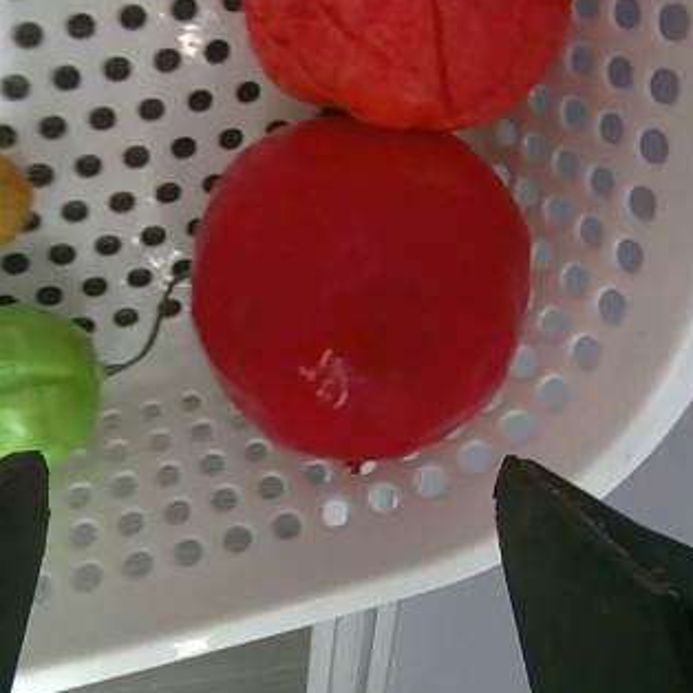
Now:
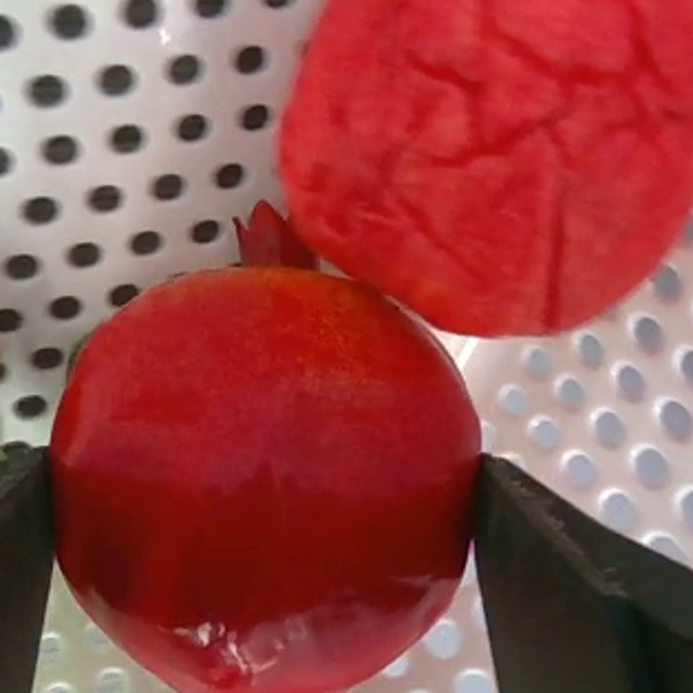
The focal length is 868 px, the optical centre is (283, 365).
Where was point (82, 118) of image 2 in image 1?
out of view
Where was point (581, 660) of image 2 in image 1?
on the gripper
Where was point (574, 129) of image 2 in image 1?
out of view
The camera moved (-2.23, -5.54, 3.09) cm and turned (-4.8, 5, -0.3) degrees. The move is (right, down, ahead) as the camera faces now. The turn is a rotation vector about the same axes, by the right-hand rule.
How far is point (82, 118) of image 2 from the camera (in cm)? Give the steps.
In image 1: out of view, so can't triangulate
Depth ~ 15.2 cm
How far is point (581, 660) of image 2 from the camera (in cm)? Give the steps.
In image 1: it moves with the camera, so can't triangulate
Depth ~ 9.3 cm
